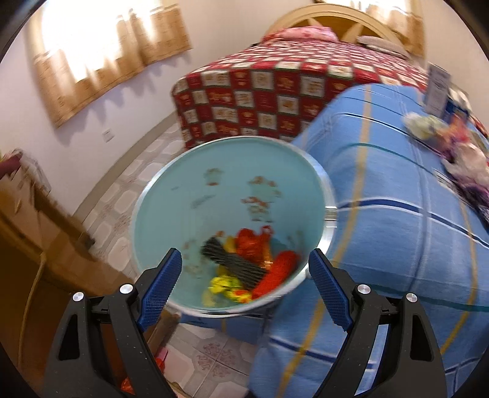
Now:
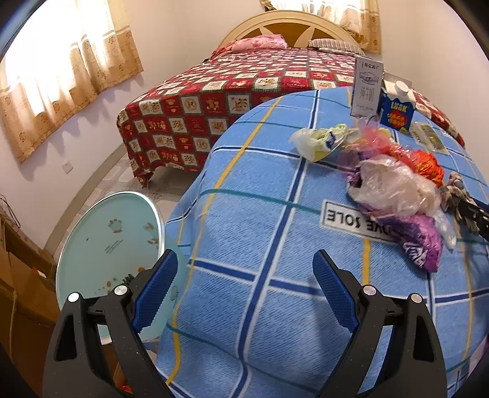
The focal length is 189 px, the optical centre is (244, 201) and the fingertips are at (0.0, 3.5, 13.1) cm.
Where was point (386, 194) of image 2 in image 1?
[472, 169]
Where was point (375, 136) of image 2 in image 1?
[462, 128]
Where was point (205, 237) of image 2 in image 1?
[372, 179]
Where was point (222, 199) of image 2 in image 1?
[373, 151]
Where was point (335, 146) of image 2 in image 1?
[434, 131]
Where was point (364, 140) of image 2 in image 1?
[455, 130]
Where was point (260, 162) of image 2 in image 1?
[385, 130]
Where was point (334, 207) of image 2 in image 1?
[439, 174]
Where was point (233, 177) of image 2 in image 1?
[372, 137]
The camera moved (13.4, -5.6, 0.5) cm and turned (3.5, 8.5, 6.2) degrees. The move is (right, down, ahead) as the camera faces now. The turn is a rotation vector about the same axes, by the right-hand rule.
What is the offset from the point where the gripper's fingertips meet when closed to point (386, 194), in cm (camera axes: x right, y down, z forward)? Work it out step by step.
In image 1: (472, 169)
Lens distortion: too large to triangulate
Depth by eye ≈ 12.2 cm
Right of the camera ≈ 11.5 cm
Down from the camera ≈ -0.5 cm
Offset = (right, down, depth) - fingertips = (11.5, -0.5, 12.2) - (0.0, 3.5, 13.1) = (11.5, -4.0, -0.9) cm
Is that point where the fingertips would close? no
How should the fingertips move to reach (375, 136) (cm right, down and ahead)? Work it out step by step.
In image 1: (462, 128)
Lens distortion: too large to triangulate
Depth by eye ≈ 14.8 cm
Right of the camera ≈ 13.1 cm
Down from the camera ≈ -6.5 cm
Offset = (right, down, depth) - fingertips = (13.1, -6.5, 14.8) - (0.0, 3.5, 13.1) = (13.1, -10.0, 1.7) cm
Is that point where the fingertips would close? no
